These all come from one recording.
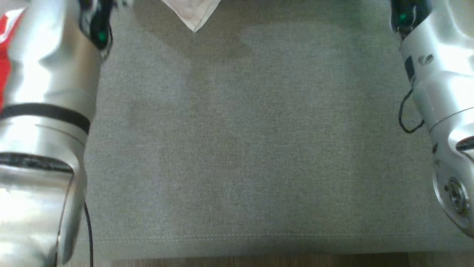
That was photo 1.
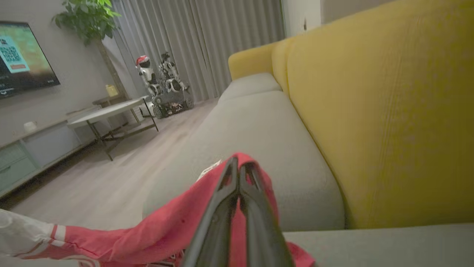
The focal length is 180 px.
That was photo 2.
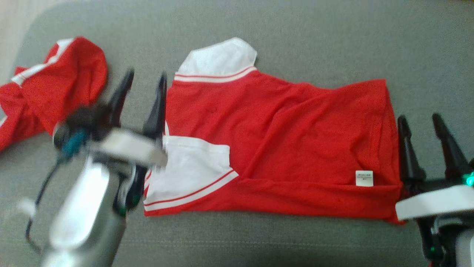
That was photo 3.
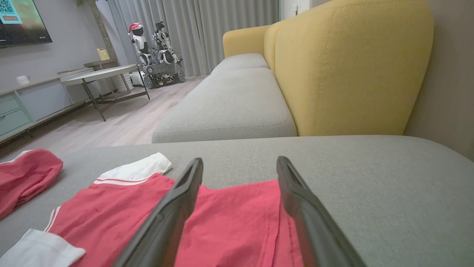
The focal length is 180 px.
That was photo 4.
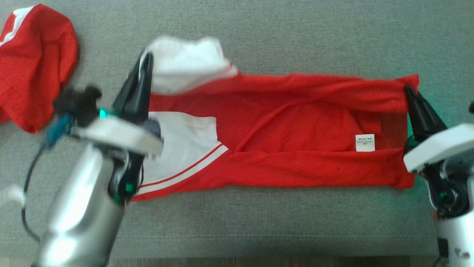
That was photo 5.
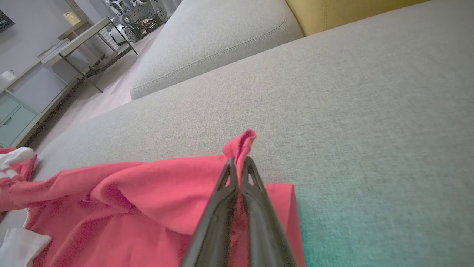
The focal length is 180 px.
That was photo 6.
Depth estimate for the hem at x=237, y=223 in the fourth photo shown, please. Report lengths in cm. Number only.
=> 25
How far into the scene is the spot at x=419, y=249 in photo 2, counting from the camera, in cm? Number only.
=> 23
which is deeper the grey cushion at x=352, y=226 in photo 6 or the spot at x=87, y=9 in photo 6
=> spot at x=87, y=9 in photo 6
